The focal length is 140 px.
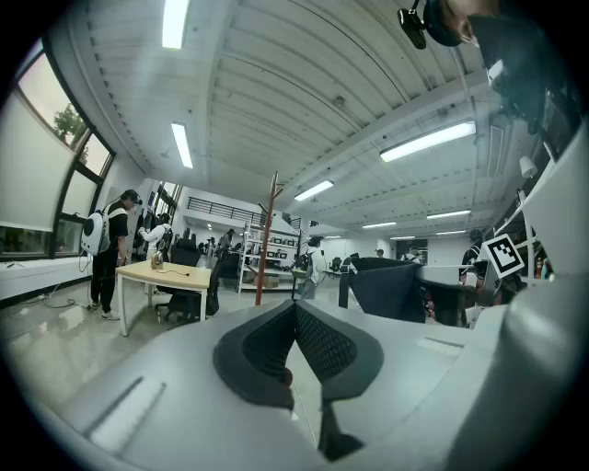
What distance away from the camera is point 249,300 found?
2898mm

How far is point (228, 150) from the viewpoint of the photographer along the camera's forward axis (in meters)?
2.183

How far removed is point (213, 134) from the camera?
1785 mm

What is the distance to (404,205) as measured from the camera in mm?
3297

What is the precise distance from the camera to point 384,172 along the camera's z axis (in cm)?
224.4

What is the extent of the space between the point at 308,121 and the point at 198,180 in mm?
3308

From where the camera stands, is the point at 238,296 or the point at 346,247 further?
the point at 346,247

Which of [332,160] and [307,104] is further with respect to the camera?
[332,160]

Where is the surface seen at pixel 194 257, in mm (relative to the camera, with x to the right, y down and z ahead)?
(-1624, 393, 1979)

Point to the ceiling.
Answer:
(303, 83)

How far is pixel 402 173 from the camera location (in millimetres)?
2119

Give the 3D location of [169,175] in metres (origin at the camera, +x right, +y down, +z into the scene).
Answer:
(-3.378, -1.584, 2.871)

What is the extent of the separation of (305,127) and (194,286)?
2.332 meters

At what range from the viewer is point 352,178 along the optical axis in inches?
103.93

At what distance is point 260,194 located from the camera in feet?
13.461

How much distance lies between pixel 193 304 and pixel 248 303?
173.7 cm

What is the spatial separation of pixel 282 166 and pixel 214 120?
4.804 ft

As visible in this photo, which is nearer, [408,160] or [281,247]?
[408,160]
